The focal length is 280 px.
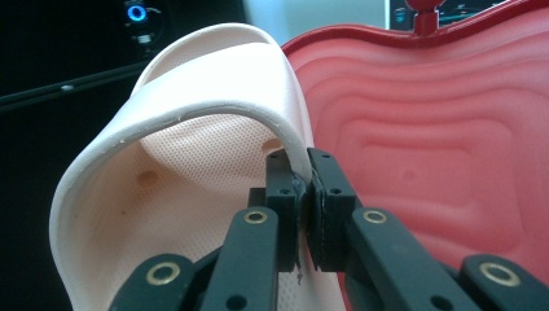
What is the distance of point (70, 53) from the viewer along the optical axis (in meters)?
0.977

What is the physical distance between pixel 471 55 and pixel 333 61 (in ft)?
0.340

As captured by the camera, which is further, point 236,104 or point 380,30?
point 380,30

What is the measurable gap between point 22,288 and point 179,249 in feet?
3.788

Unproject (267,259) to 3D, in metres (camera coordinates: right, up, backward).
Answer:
(-0.001, -0.021, -0.056)

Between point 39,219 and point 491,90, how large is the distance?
1.222 meters

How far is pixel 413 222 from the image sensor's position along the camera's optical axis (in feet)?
0.556

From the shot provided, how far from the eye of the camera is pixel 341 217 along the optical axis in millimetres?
76

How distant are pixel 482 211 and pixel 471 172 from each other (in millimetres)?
24

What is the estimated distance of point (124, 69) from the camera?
1.140m

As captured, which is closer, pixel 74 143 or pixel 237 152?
pixel 237 152

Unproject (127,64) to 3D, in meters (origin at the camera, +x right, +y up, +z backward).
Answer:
(-0.615, 0.382, -1.175)

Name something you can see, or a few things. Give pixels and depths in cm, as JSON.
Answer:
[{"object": "red wavy panel", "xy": [442, 130], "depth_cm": 18.5}, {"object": "pink slipper", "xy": [196, 148], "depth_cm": 17.0}]

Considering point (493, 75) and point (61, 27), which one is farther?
point (61, 27)

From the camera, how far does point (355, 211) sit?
0.073 meters

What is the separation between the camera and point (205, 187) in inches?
6.49

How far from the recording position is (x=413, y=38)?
22.3cm

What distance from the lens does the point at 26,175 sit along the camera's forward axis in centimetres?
89.7
